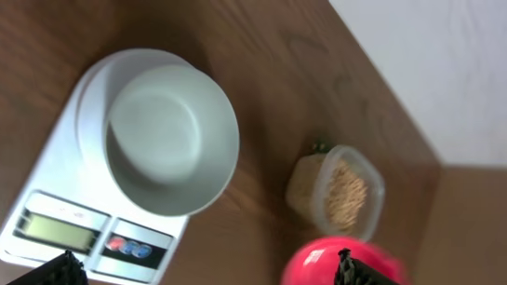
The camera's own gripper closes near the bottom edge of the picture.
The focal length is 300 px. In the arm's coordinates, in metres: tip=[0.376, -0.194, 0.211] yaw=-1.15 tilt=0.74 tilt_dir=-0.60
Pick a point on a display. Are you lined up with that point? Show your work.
Display: at (47, 229)
Spot straight below the gripper: (65, 190)
Gap right in the image ≈ -0.013 m
Gap up in the image ≈ -0.032 m
Image right, in the arm's axes = (cos(yaw), sin(yaw)) = (cos(-1.15), sin(-1.15)) = (0.408, -0.913)
Image up, in the arm's axes = (-sin(yaw), cos(yaw)) = (0.913, 0.408)
Move = gap right × image right + gap up × image up = -0.013 × (0.408, -0.913) + (-0.032) × (0.913, 0.408) = (-0.035, -0.001) m
Goal = tip + move = (0.376, -0.194) + (-0.035, -0.001) = (0.341, -0.195) m
Length of the move = √((-0.035)² + (-0.001)²) = 0.035 m
Lined up (within 0.02 m)? 0.035 ≥ 0.02, so no
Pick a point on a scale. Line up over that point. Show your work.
Scale: at (74, 214)
Spot straight below the gripper: (65, 190)
Gap right in the image ≈ 0.007 m
Gap up in the image ≈ -0.022 m
Image right, in the arm's axes = (cos(yaw), sin(yaw)) = (cos(-1.15), sin(-1.15)) = (0.408, -0.913)
Image up, in the arm's axes = (-sin(yaw), cos(yaw)) = (0.913, 0.408)
Move = gap right × image right + gap up × image up = 0.007 × (0.408, -0.913) + (-0.022) × (0.913, 0.408) = (-0.017, -0.015) m
Goal = tip + move = (0.376, -0.194) + (-0.017, -0.015) = (0.359, -0.209) m
Length of the move = √((-0.017)² + (-0.015)²) = 0.023 m
Lined up to begin with (within 0.02 m)? 0.023 ≥ 0.02, so no
